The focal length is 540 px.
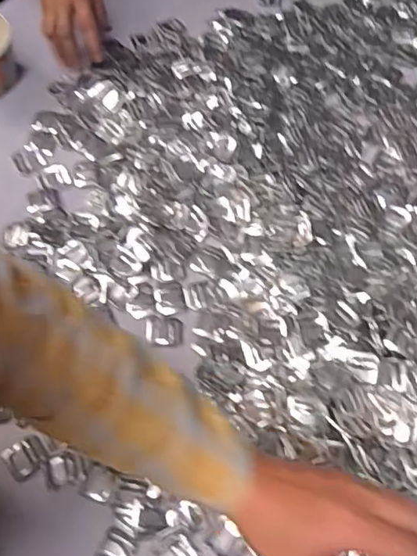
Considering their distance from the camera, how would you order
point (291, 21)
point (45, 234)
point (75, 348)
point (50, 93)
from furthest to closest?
1. point (291, 21)
2. point (50, 93)
3. point (45, 234)
4. point (75, 348)

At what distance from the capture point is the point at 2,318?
1.115ft

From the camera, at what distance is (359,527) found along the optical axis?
353 mm

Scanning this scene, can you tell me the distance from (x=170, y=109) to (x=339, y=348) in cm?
33.5

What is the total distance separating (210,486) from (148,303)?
0.234 metres

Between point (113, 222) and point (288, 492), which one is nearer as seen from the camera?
point (288, 492)

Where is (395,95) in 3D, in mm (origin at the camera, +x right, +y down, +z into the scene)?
(236, -235, 704)

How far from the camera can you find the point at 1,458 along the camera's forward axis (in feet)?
1.619

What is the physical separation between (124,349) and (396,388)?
0.270m

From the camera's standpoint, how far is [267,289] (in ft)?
1.875

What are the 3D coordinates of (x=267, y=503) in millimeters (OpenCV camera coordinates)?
(36, 143, 362)

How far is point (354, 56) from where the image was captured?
2.336ft

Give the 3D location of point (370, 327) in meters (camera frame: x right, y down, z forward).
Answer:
(0.153, 0.046, 0.543)

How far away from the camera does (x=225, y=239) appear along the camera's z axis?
1.964ft

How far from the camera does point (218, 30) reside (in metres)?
0.706

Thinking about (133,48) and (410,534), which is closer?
(410,534)

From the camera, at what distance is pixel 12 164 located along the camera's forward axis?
0.604 metres

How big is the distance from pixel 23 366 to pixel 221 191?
32.7 centimetres

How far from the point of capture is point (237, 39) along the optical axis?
2.307 ft

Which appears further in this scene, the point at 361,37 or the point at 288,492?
the point at 361,37

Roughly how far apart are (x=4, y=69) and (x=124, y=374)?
0.432 m

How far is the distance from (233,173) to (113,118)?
0.165 m

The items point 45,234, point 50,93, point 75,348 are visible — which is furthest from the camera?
point 50,93
